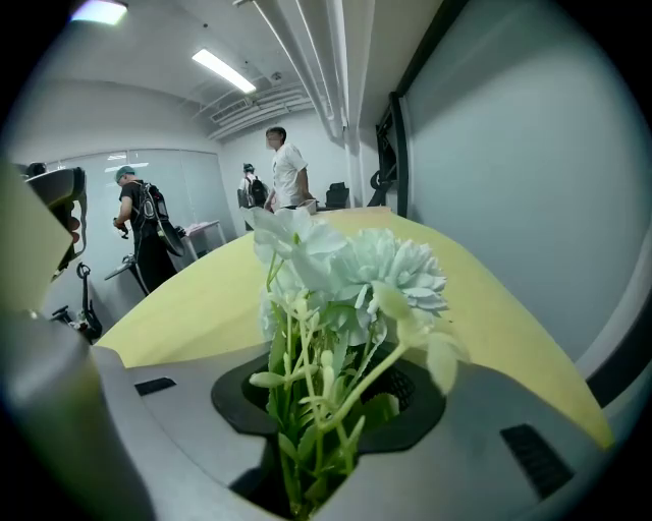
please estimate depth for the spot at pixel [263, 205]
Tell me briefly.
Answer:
Somewhere near 240cm.
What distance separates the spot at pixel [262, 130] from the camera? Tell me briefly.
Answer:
Approximately 258cm.
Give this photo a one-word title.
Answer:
Flowers
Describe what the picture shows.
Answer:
Pale flowers with green stems are held close to the camera above a yellow surface, with people standing in a white room behind them.
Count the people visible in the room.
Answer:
There are three people visible.
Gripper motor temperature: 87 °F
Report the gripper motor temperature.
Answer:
87 °F
